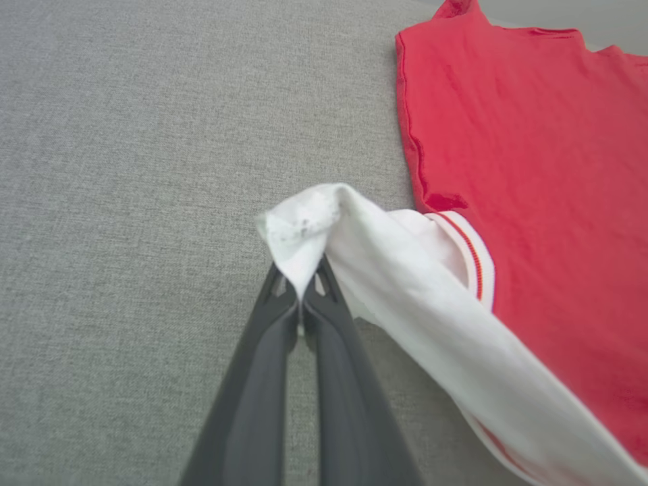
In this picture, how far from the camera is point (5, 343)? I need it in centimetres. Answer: 12.0
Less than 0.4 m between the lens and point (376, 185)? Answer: Yes.
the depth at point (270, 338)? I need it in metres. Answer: 0.069
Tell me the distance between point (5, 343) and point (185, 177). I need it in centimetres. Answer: 10.7
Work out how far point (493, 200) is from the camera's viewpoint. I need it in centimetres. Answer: 20.0
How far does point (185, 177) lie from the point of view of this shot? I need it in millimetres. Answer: 167
